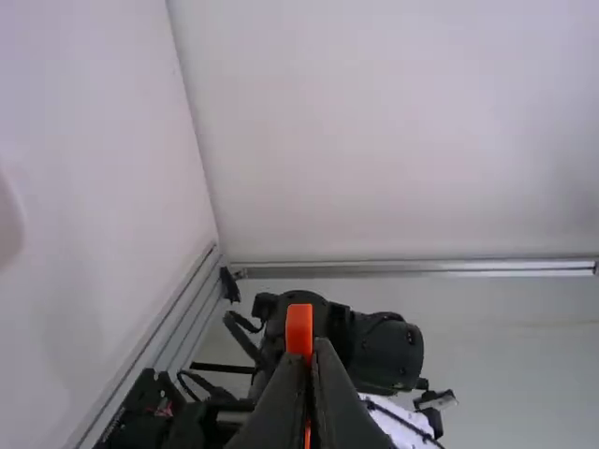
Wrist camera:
How far away from the viewer does the point at 300,94 sit, in meters? Format: JSON
Answer:
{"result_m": 0.811}
Which is closer: the point at 358,272, the point at 184,341? Format: JSON
Answer:
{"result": "point at 184,341"}
Tell me the distance from the viewpoint to the point at 101,205. In meters, please. Format: JSON
Answer:
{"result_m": 0.547}
